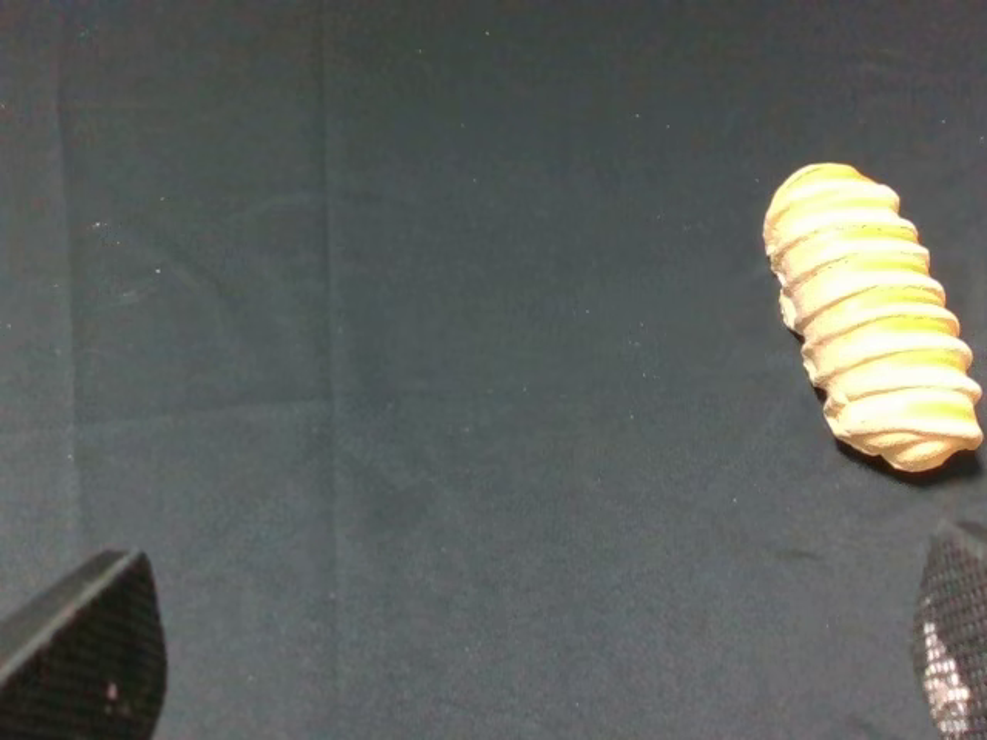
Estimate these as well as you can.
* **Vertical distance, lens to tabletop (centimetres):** 34.1
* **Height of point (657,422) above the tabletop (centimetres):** 0.0
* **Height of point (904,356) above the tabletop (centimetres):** 3.7
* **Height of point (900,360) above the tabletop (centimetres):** 3.6
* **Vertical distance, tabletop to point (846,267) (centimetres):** 3.7
